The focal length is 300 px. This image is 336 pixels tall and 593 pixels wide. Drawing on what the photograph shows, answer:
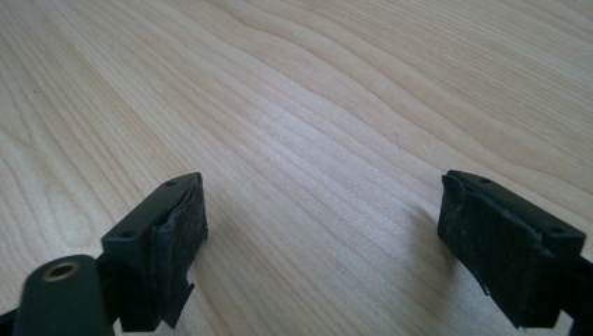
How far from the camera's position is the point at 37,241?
0.100 m

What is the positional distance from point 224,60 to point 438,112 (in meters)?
0.098

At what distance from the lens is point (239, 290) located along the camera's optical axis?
9.4 cm

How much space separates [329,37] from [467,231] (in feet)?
0.368

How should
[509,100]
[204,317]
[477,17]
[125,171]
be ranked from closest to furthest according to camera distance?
[204,317], [125,171], [509,100], [477,17]

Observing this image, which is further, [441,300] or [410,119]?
[410,119]

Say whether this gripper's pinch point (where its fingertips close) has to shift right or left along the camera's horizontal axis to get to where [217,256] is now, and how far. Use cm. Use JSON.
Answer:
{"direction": "left", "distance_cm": 3.4}

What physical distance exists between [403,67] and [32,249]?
16.0cm

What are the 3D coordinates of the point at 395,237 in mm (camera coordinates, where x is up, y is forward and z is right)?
(-23, 103, 34)

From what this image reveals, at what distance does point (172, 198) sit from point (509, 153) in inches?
4.92

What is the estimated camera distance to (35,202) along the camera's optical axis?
106 millimetres

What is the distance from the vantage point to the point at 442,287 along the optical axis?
96 mm

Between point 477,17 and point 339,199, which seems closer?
point 339,199

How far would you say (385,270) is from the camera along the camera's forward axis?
0.322 feet

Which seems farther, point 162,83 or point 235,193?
point 162,83

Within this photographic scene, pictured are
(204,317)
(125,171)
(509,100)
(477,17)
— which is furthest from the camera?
(477,17)

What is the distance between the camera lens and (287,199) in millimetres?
109

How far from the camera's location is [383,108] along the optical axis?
0.424 feet

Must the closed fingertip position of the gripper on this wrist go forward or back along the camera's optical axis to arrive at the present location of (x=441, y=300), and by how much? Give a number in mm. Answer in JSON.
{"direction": "back", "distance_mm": 18}

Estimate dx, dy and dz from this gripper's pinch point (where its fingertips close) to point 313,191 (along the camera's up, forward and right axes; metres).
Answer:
(0.000, -0.002, -0.002)

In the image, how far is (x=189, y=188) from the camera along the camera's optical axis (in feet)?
0.261

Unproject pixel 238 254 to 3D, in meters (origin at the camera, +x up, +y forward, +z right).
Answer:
(-0.028, 0.099, -0.019)

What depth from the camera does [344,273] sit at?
9.7 centimetres

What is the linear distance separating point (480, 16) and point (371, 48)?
2.63 inches

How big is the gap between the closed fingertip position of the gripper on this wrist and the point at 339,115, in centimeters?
3.5

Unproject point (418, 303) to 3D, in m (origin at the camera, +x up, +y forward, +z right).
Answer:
(-0.042, 0.094, 0.038)
